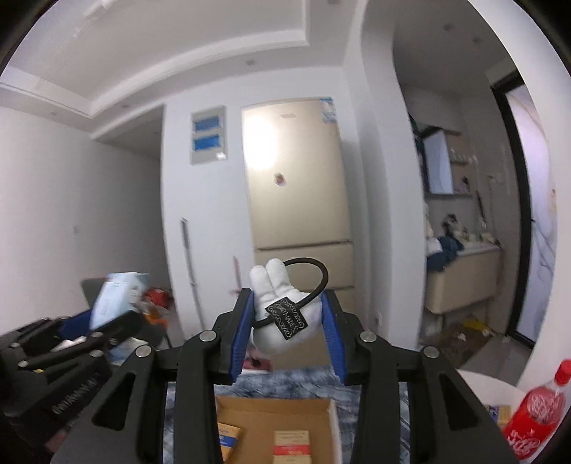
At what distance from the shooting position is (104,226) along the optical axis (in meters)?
2.114

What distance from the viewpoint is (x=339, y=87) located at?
4.945ft

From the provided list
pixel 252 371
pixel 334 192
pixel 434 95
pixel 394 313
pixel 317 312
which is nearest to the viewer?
pixel 317 312

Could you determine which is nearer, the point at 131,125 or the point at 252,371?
the point at 252,371

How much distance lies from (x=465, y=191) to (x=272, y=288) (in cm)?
215.2

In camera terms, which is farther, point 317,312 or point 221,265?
point 221,265

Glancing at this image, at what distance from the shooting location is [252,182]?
1123 millimetres

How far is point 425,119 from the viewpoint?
143.9 centimetres

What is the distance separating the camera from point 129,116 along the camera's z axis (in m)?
1.716

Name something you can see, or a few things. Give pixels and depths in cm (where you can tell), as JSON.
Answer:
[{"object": "red soda bottle", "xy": [535, 414]}, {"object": "small black tag", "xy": [287, 318], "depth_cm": 10.7}]

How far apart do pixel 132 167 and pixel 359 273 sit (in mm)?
3399

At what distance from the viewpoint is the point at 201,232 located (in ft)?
5.567

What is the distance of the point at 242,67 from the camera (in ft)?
4.746

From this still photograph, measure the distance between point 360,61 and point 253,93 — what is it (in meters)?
0.930

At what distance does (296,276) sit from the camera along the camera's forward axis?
1.149 meters

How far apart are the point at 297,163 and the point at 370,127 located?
2.060ft

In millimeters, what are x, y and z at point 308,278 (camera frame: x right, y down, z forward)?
(127, 210, 1142)

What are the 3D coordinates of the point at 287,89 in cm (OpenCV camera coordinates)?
(2.2, -125.7, 154.0)
